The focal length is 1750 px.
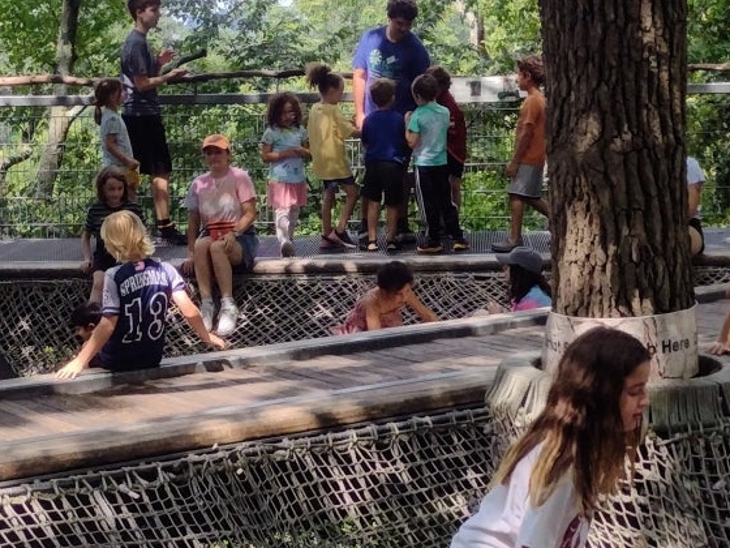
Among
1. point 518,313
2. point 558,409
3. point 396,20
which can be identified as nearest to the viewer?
point 558,409

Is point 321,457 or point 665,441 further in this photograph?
point 321,457

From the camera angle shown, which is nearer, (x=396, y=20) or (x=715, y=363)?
(x=715, y=363)

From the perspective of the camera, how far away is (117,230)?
7746 millimetres

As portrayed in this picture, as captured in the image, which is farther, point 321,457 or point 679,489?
point 321,457

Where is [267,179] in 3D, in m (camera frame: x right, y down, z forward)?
(-0.71, -0.69, 12.76)

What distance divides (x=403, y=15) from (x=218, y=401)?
4934 millimetres

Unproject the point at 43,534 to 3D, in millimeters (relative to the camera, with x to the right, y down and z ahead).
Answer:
(-1003, 812, 5465)

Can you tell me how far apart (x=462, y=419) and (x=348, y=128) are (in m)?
5.93

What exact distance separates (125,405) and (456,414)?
4.94 feet

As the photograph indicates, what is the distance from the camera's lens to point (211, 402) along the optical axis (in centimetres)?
715

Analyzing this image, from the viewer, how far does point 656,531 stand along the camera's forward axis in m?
4.97

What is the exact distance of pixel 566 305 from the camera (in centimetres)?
509

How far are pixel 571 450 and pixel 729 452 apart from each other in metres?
1.53

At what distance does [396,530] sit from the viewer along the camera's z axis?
20.7 ft

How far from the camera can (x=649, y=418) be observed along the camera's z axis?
4.89m

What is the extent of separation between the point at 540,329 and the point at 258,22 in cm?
1904

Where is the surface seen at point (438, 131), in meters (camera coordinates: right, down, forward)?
(0.49, -0.94, 11.48)

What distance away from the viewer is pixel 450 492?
6.41 meters

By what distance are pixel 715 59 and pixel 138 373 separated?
495 inches

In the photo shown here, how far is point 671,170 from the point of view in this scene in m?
5.03

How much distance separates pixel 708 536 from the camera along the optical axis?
497 centimetres

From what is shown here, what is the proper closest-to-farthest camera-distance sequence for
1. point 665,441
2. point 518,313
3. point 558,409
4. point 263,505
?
point 558,409 → point 665,441 → point 263,505 → point 518,313
